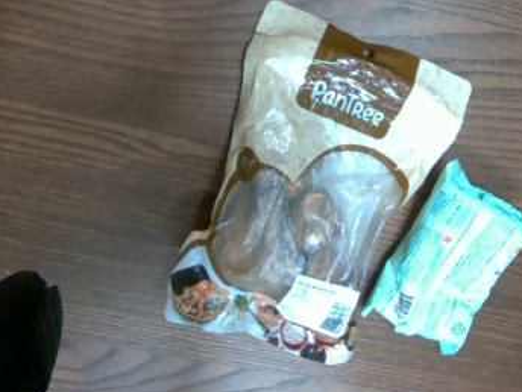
Would a finger opening of 100 millimetres be too small for the teal packet? Yes or no?
=> No
Given that the brown pouch won't move, must the teal packet go left or right to reach it?
=> Left
Picture-wise, does getting the teal packet to the brown pouch require moving it down or up?
=> Up
